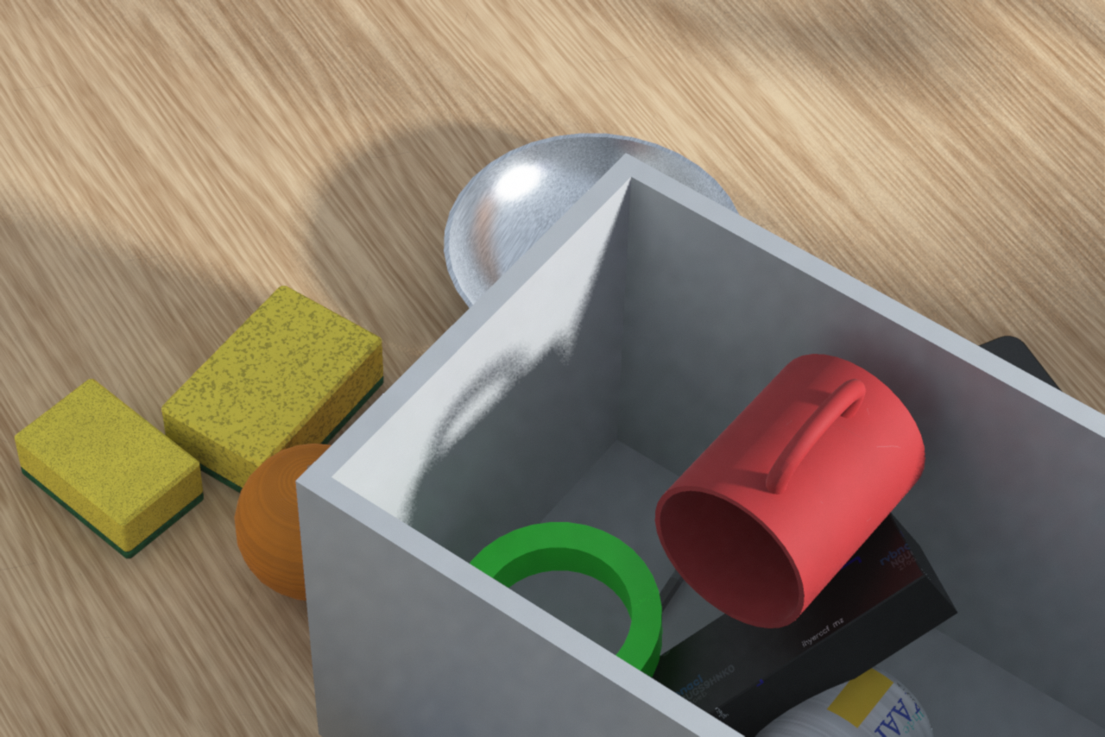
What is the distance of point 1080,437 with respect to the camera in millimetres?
1352

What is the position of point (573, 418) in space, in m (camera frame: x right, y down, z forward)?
(0.011, 0.027, 1.538)

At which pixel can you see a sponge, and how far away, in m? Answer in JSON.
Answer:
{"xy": [274, 387], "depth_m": 1.582}

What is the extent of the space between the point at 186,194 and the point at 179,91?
3.44 inches

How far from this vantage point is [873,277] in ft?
5.549

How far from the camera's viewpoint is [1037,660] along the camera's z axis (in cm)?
149.2

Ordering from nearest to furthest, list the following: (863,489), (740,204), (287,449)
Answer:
(863,489) < (287,449) < (740,204)

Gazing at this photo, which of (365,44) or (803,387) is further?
(365,44)

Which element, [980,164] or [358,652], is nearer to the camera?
[358,652]

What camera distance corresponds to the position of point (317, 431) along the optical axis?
158.6 centimetres

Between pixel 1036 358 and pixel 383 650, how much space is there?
0.471m

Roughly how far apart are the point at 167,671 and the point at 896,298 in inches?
19.01

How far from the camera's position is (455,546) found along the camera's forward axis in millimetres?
1487

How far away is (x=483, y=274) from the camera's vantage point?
5.478 feet

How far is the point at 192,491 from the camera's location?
5.139ft

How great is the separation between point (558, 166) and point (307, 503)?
443 millimetres

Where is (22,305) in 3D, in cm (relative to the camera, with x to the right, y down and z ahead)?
(-30.8, -3.7, 166.8)

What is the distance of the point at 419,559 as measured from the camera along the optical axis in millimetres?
1291
